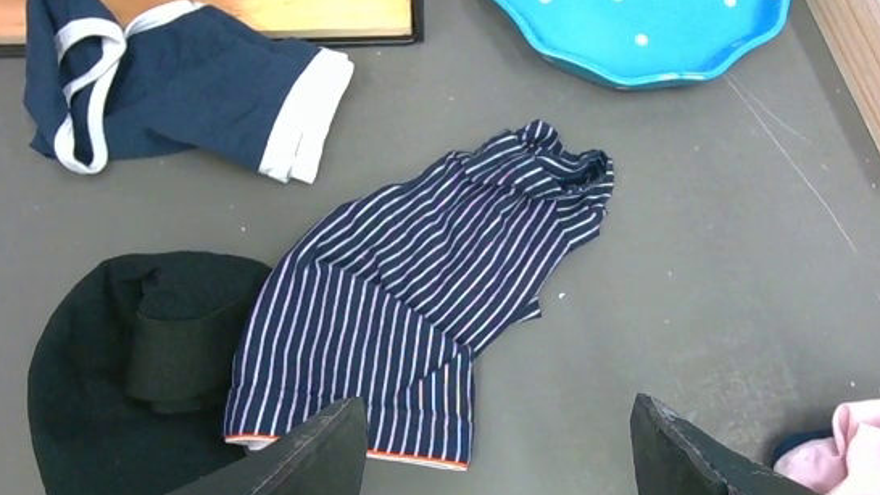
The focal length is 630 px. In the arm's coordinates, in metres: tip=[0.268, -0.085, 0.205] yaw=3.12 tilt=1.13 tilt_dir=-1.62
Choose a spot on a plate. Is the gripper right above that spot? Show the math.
Plate: pixel (629, 16)
Going straight down, the gripper lands at: (485, 461)
Gap right in the picture ≈ 0.087 m
Gap up in the picture ≈ 0.262 m
Picture right, in the arm's axes = (cos(yaw), sin(yaw)) = (cos(3.12), sin(3.12)) = (-1.000, 0.022)
Picture up, in the arm's axes = (-sin(yaw), cos(yaw)) = (-0.022, -1.000)
Move = gap right * picture right + gap up * picture up = 0.087 * (-1.000, 0.022) + 0.262 * (-0.022, -1.000) = (-0.093, -0.260) m
Target = tip + move = (0.268, -0.085) + (-0.093, -0.260) = (0.175, -0.345) m
Length of the move = sqrt((-0.093)^2 + (-0.260)^2) = 0.276 m
Lined up (within 0.02 m)? 0.276 >= 0.02, so no
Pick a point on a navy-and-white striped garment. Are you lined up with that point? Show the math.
Navy-and-white striped garment: pixel (381, 308)
Going straight down, the gripper lands at: (485, 461)
Gap right in the picture ≈ -0.053 m
Gap up in the picture ≈ 0.074 m
Picture right, in the arm's axes = (cos(yaw), sin(yaw)) = (cos(3.12), sin(3.12)) = (-1.000, 0.022)
Picture up, in the arm's axes = (-sin(yaw), cos(yaw)) = (-0.022, -1.000)
Move = gap right * picture right + gap up * picture up = -0.053 * (-1.000, 0.022) + 0.074 * (-0.022, -1.000) = (0.051, -0.075) m
Target = tip + move = (0.268, -0.085) + (0.051, -0.075) = (0.319, -0.160) m
Length of the move = sqrt(0.051^2 + (-0.075)^2) = 0.091 m
Lined up (within 0.02 m)? 0.091 >= 0.02, so no
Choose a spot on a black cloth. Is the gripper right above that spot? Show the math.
Black cloth: pixel (131, 368)
Going straight down, the gripper lands at: (485, 461)
Gap right in the picture ≈ -0.156 m
Gap up in the picture ≈ 0.036 m
Picture right, in the arm's axes = (cos(yaw), sin(yaw)) = (cos(3.12), sin(3.12)) = (-1.000, 0.022)
Picture up, in the arm's axes = (-sin(yaw), cos(yaw)) = (-0.022, -1.000)
Move = gap right * picture right + gap up * picture up = -0.156 * (-1.000, 0.022) + 0.036 * (-0.022, -1.000) = (0.155, -0.039) m
Target = tip + move = (0.268, -0.085) + (0.155, -0.039) = (0.423, -0.124) m
Length of the move = sqrt(0.155^2 + (-0.039)^2) = 0.160 m
Lined up (within 0.02 m)? 0.160 >= 0.02, so no
